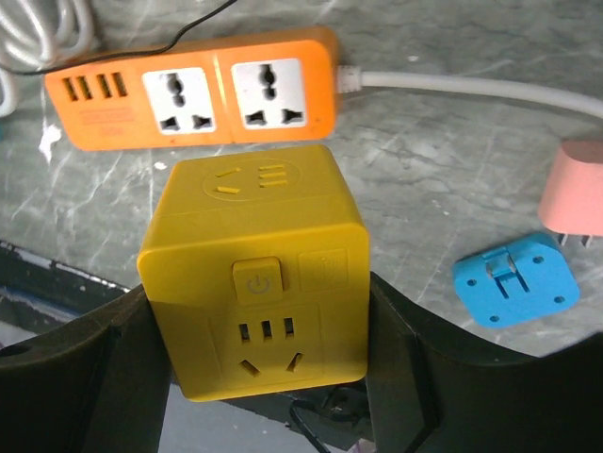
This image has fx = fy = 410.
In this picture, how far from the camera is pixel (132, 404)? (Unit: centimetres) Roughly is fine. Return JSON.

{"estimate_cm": 9}

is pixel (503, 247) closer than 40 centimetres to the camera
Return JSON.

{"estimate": true}

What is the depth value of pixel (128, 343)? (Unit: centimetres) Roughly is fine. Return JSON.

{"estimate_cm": 9}

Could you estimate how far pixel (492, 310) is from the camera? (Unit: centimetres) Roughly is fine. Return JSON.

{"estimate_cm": 27}

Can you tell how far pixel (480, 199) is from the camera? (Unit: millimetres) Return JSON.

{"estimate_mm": 247}

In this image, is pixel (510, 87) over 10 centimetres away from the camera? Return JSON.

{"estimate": true}

